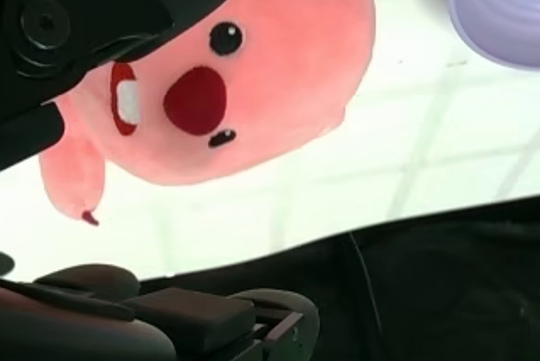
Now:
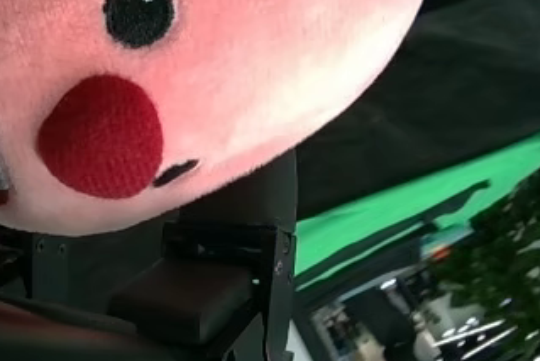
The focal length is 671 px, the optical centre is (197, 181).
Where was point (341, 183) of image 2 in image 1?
out of view
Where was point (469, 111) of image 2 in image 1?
out of view
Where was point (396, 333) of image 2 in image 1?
out of view
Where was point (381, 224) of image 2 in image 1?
out of view
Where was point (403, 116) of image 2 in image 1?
out of view
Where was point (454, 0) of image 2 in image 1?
out of view
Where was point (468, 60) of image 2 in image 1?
out of view
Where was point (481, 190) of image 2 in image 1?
out of view
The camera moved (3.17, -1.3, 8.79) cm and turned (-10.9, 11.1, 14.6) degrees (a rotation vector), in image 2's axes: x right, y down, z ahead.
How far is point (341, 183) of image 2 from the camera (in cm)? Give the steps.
Same point in image 1: out of view, so can't triangulate
Depth: about 83.4 cm
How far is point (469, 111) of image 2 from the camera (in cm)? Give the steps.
Same point in image 1: out of view, so can't triangulate
Depth: about 87.5 cm
